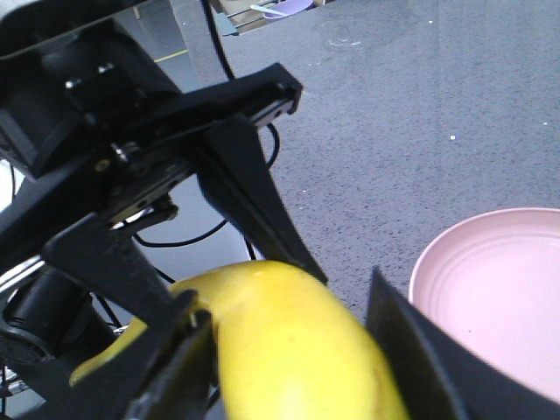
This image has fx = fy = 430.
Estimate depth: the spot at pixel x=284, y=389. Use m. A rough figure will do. 0.08 metres
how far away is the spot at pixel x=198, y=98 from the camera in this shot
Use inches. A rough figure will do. 7 inches
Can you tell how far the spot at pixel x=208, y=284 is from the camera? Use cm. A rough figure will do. 13 centimetres
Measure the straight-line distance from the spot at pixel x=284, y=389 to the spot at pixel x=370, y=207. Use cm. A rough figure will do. 41 centimetres
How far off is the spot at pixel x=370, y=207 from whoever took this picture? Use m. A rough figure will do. 0.47 metres
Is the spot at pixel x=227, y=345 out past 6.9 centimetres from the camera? yes
